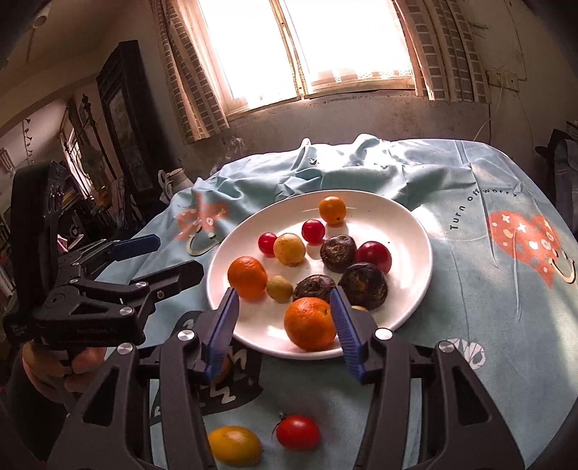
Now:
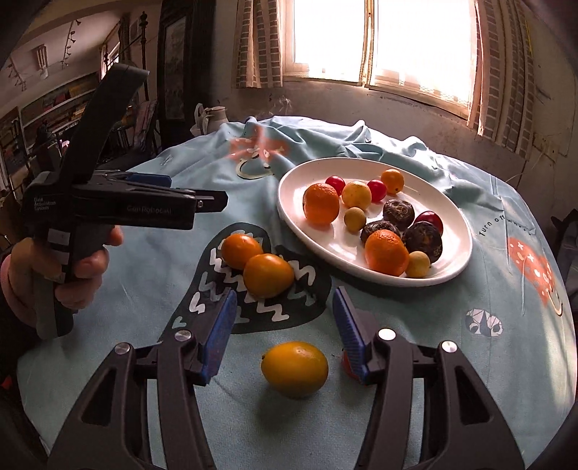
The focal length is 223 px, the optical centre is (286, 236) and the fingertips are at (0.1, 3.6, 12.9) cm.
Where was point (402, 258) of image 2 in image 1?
[322, 329]
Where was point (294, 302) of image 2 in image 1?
[239, 383]
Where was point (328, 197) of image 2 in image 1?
[247, 273]
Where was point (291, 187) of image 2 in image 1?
[224, 262]
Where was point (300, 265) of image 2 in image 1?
[233, 351]
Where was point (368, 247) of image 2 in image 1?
[287, 326]
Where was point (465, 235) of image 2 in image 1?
[423, 246]
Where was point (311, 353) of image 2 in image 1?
[244, 436]
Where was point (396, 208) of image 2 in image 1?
[332, 249]
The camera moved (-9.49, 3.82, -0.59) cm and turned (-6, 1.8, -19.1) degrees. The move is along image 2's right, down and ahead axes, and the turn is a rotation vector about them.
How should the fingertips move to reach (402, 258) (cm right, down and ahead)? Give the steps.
Same point in image 1: (322, 329)
Lens distortion: too large to triangulate
Estimated depth ≈ 16.4 cm
Right of the camera ≈ 9.6 cm
Down from the camera ≈ 1.9 cm
From the fingertips = (right, down, depth) - fingertips = (9.6, 1.9, 16.4) - (0.1, 3.6, 12.9) = (9.5, -1.7, 3.5) cm
Between the fingers? no
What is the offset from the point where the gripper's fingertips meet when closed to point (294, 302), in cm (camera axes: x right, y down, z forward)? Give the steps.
Same point in image 1: (239, 383)
Lens distortion: too large to triangulate
Estimated depth ≈ 18.6 cm
Right of the camera ≈ 0.7 cm
Down from the camera ≈ 5.7 cm
From the fingertips = (right, down, depth) - fingertips = (0.7, 5.7, 18.6) - (0.1, 3.6, 12.9) = (0.6, 2.1, 5.7) cm
Between the fingers? no
